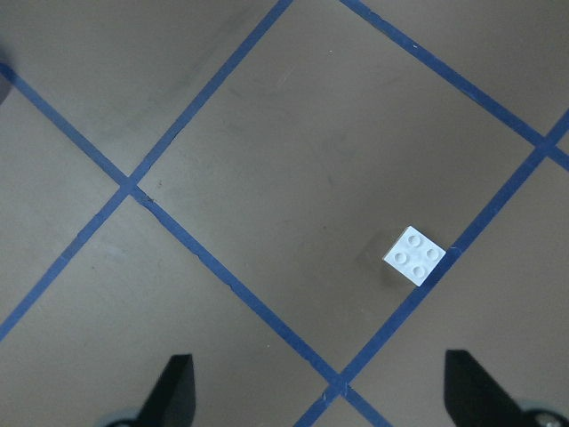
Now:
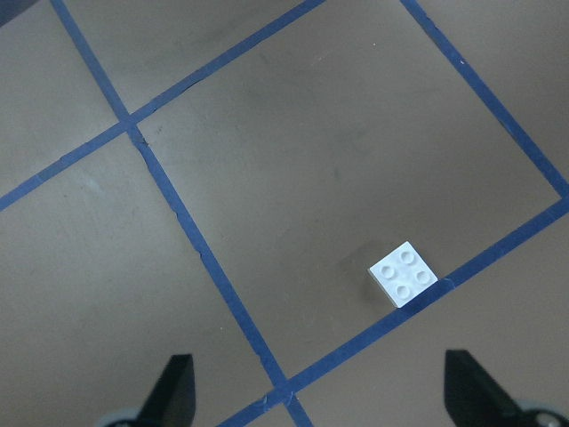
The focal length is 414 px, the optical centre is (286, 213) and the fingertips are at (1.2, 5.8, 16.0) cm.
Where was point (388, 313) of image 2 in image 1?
[410, 292]
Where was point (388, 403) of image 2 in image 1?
[431, 370]
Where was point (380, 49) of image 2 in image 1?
[337, 54]
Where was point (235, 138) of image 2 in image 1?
[230, 173]
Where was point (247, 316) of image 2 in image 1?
[288, 329]
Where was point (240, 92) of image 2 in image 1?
[222, 129]
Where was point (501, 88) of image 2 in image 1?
[456, 61]
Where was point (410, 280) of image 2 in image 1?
[422, 260]
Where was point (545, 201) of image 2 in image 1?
[521, 154]
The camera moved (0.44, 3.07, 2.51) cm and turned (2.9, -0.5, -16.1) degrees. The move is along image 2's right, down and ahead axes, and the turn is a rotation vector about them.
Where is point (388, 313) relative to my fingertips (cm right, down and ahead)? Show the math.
In image 1: (410, 292)
Lens distortion: small
Corrected for the turn = (410, 292) rotated by (-2.9, 0.5, 16.1) degrees = (385, 346)
Parallax in y = 346 - 313 = 33 px
Pixels from centre = 346 - 213 = 133 px
Depth = (focal length × move down - pixels from centre × move ahead) / parallax = (414 × 3.07 - 133 × 2.51) / 33 = (1270.98 - 333.83) / 33 = 937.15 / 33 = 28.4 cm
Right of the camera = (x - centre x) × depth / focal length = (388 - 286) × 28.4 / 414 = 7.0 cm
Down from the camera = (y - centre y) × depth / focal length = (313 - 213) × 28.4 / 414 = 6.9 cm
From the fingertips = (right, down, depth) - fingertips = (7.0, 6.9, 28.4) - (1.2, 5.8, 16.0) = (5.8, 1.1, 12.4) cm
Between the fingers? no
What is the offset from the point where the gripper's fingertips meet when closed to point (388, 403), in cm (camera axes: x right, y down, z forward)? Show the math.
In image 1: (431, 370)
Lens distortion: small
Corrected for the turn = (431, 370) rotated by (-2.9, 0.5, 16.1) degrees = (385, 430)
Parallax in y = 430 - 403 = 27 px
Pixels from centre = 430 - 213 = 217 px
Depth = (focal length × move down - pixels from centre × move ahead) / parallax = (414 × 3.07 - 217 × 2.51) / 27 = (1270.98 - 544.67) / 27 = 726.31 / 27 = 26.9 cm
Right of the camera = (x - centre x) × depth / focal length = (388 - 286) × 26.9 / 414 = 6.6 cm
Down from the camera = (y - centre y) × depth / focal length = (403 - 213) × 26.9 / 414 = 12.3 cm
From the fingertips = (right, down, depth) - fingertips = (6.6, 12.3, 26.9) - (1.2, 5.8, 16.0) = (5.4, 6.5, 10.9) cm
Between the fingers? no
